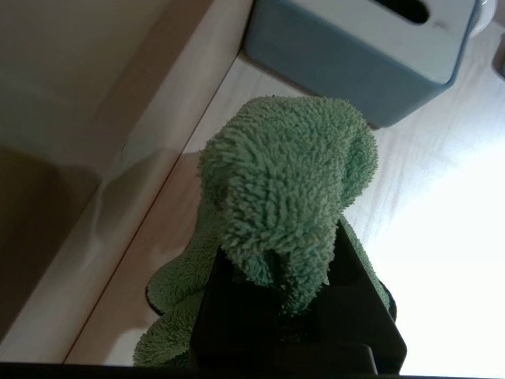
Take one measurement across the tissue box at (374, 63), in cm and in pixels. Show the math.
Real span ≈ 16.4 cm
Edges: (256, 63), (459, 63)
Span in pixels = 459 - 256 = 203 px
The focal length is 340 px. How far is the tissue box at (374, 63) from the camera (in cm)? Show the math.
Distance from the camera = focal length × real span / span in pixels = 340 × 16.4 / 203 = 27.5 cm
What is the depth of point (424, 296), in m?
0.31
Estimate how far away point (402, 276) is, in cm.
31.3
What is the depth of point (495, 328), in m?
0.32
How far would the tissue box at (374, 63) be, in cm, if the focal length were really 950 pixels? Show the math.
Distance from the camera = focal length × real span / span in pixels = 950 × 16.4 / 203 = 76.7 cm
